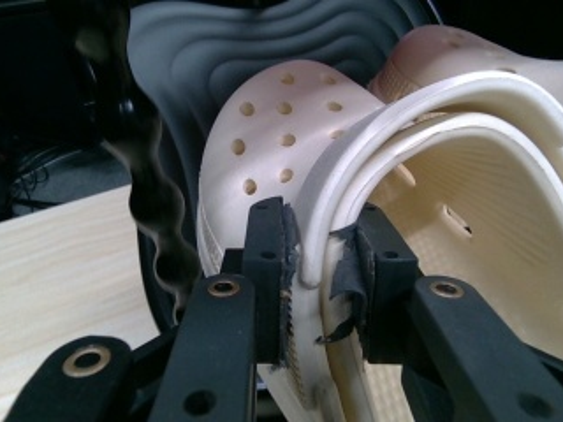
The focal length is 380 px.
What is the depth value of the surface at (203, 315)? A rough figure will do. Roughly 6 cm.
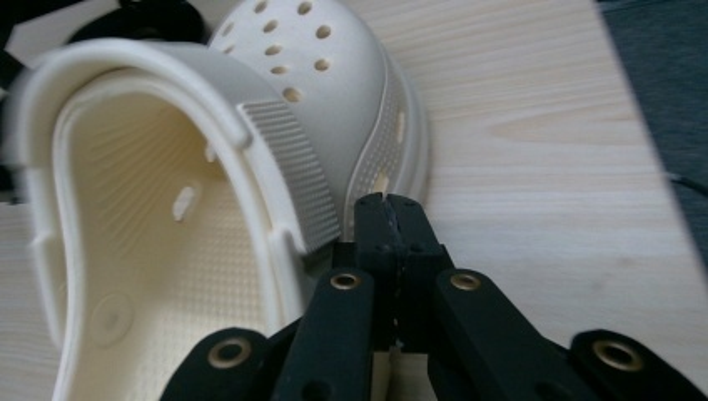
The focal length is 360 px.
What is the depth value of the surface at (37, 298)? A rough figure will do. Roughly 22 cm.
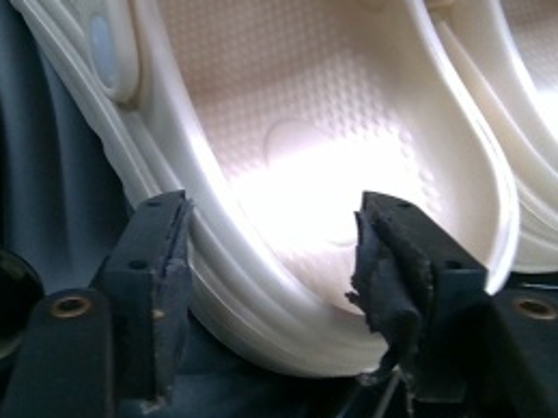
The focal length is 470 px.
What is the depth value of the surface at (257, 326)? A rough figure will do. Roughly 12 cm.
